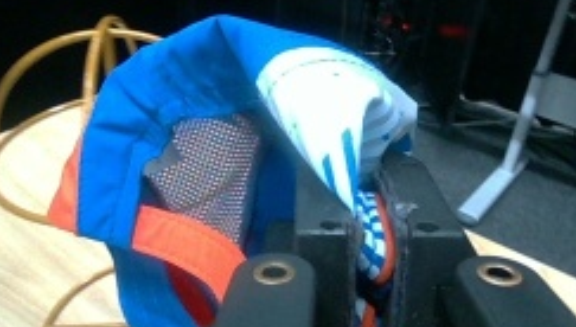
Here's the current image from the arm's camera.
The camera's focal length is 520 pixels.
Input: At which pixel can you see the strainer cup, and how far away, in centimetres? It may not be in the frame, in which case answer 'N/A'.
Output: N/A
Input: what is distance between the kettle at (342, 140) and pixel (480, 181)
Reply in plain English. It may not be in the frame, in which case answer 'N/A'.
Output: N/A
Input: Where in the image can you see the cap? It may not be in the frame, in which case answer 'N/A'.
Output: (195, 110)
